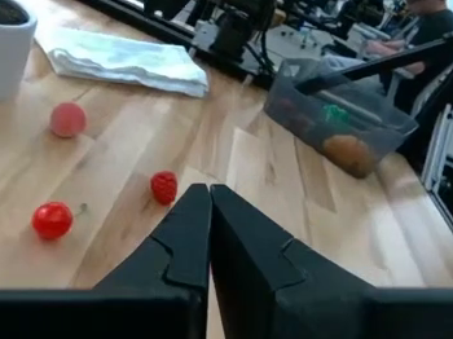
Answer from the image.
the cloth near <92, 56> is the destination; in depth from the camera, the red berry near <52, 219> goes farther
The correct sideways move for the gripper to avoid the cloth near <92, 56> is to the right.
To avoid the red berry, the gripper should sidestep right.
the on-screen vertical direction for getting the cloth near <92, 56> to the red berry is down
